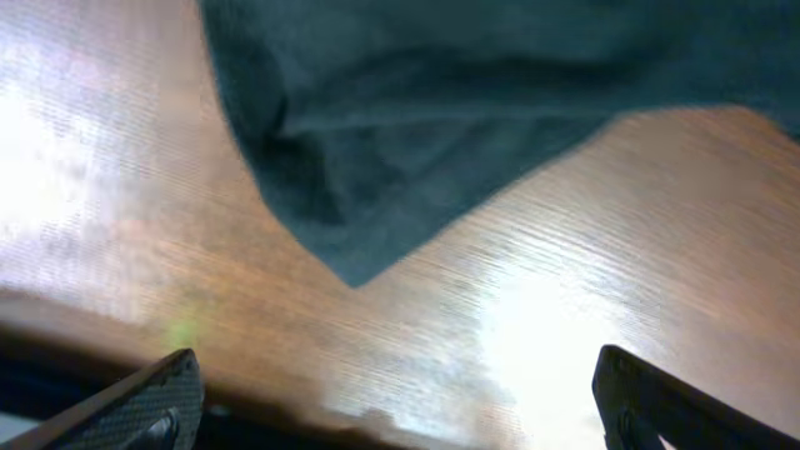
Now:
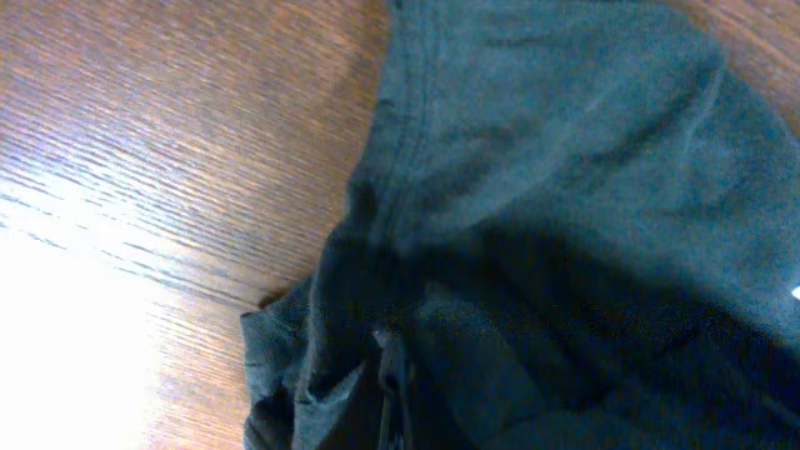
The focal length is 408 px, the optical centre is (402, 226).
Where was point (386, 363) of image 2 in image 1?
on the gripper
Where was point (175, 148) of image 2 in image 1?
out of view
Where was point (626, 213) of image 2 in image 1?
out of view
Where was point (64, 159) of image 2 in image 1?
out of view
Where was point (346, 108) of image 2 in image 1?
out of view
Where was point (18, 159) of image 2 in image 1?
out of view
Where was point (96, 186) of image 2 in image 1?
out of view
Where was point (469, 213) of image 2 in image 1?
out of view
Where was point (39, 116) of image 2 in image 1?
out of view
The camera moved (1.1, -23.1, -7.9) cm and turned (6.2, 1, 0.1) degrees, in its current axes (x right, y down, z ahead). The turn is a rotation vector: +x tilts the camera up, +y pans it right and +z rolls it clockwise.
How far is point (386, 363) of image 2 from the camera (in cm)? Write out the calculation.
Match in image 1: it moves with the camera, so can't triangulate
Estimated depth ~ 8.3 cm
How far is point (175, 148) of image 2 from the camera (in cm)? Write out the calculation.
Match in image 1: out of view, so can't triangulate
Estimated depth ~ 14.1 cm
